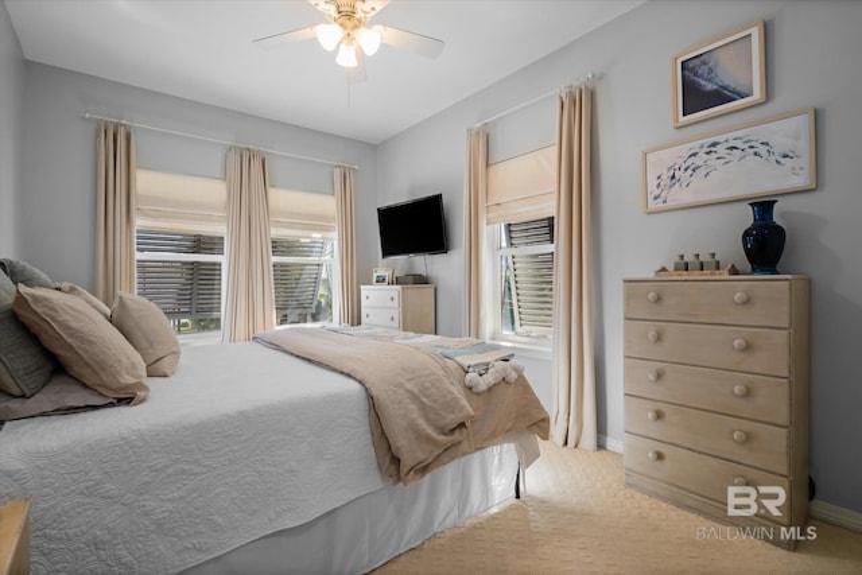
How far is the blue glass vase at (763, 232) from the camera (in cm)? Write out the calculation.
Edge pixels: (763, 199), (763, 274)
Real size ≈ 33.9 cm
Apparent size = 274 − 199 = 75 px
Focal length ≈ 410 px
Depth = focal length × real size ÷ apparent size = 410 × 33.9 ÷ 75 = 185.3 cm
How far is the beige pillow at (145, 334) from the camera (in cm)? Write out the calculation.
Edge pixels: (119, 292), (174, 373)
Real size ≈ 40.2 cm
Apparent size = √((174 − 119)² + (373 − 292)²) = 98 px
Depth = focal length × real size ÷ apparent size = 410 × 40.2 ÷ 98 = 168.2 cm
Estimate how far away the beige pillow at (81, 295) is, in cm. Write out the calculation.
Edge pixels: (55, 283), (111, 316)
Real size ≈ 27.9 cm
Apparent size = √((111 − 55)² + (316 − 283)²) = 65 px
Depth = focal length × real size ÷ apparent size = 410 × 27.9 ÷ 65 = 176.0 cm
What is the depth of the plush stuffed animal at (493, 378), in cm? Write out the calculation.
Edge pixels: (464, 385), (521, 366)
Real size ≈ 26.5 cm
Apparent size = √((521 − 464)² + (385 − 366)²) = 60 px
Depth = focal length × real size ÷ apparent size = 410 × 26.5 ÷ 60 = 181.1 cm
